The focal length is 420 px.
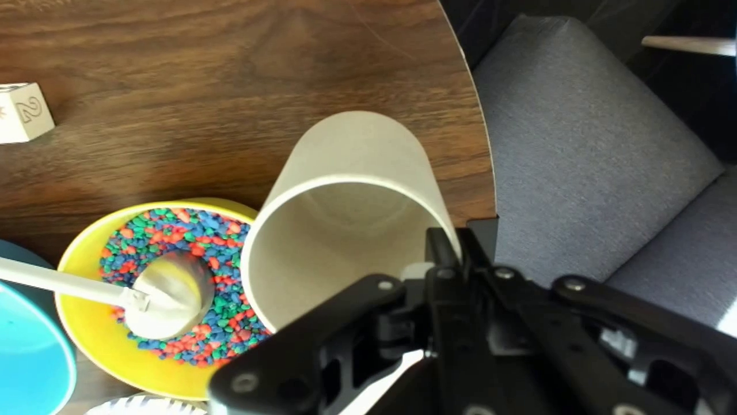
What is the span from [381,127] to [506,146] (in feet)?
2.940

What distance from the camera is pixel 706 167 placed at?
1.080 metres

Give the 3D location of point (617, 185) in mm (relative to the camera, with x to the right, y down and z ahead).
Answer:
(629, -59, 1079)

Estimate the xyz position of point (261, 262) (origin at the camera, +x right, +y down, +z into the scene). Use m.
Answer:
(-0.044, 0.022, 0.170)

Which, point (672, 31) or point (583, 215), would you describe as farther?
point (672, 31)

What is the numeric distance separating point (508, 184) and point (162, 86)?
90.9 centimetres

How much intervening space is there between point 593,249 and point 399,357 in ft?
3.958

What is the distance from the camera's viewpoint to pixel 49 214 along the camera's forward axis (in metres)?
0.321

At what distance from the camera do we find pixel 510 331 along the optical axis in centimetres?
11.0

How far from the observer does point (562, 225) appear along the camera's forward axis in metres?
1.116

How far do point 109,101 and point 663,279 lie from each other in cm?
128.7

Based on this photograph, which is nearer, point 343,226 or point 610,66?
point 343,226

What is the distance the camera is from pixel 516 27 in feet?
3.758

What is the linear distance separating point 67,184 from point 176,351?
15.2cm

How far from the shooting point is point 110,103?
28.4 cm

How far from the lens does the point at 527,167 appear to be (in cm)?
103.4

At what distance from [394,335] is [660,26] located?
5.122ft

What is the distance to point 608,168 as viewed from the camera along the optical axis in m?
1.053

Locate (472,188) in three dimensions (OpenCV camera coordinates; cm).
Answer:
(8.1, -1.6, 33.6)

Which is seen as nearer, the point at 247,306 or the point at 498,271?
the point at 498,271

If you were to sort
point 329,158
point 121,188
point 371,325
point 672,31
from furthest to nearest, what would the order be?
point 672,31 → point 121,188 → point 329,158 → point 371,325

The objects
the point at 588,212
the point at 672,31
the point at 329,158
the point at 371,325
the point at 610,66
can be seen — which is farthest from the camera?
the point at 672,31

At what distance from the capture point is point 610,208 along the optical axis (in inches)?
43.64
